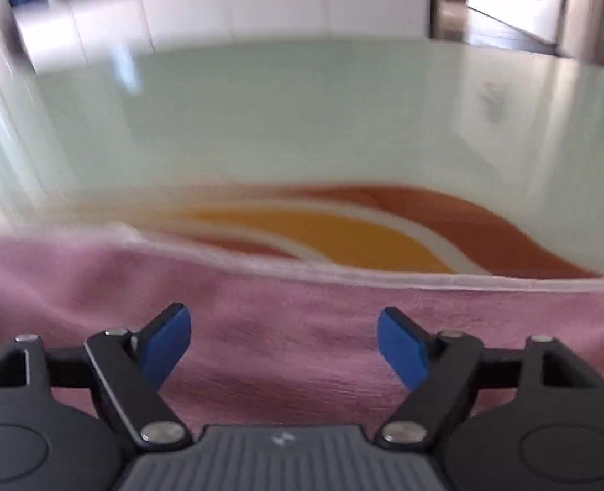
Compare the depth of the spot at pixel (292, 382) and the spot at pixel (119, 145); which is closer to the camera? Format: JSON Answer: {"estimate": "spot at pixel (292, 382)"}
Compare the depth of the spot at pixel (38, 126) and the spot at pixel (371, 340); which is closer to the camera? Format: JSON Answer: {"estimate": "spot at pixel (371, 340)"}
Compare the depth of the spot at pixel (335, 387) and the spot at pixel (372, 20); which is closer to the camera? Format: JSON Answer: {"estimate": "spot at pixel (335, 387)"}
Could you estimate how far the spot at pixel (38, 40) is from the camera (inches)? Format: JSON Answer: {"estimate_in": 58.6}
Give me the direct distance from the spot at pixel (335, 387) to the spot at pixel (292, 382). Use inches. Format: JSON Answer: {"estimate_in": 0.6}
